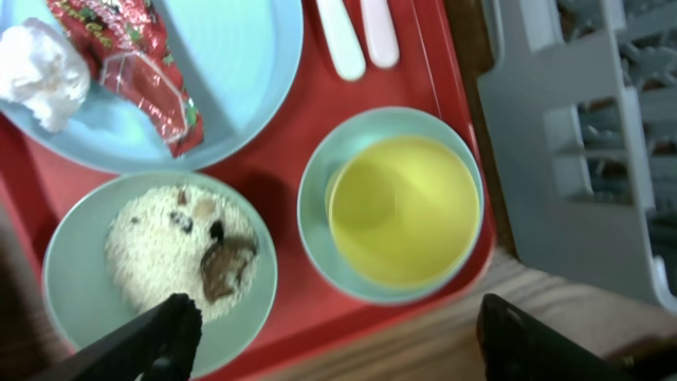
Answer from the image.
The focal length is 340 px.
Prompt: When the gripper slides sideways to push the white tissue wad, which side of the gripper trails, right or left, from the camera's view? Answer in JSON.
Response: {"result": "right"}

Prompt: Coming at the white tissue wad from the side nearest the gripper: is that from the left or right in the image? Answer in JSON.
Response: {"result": "right"}

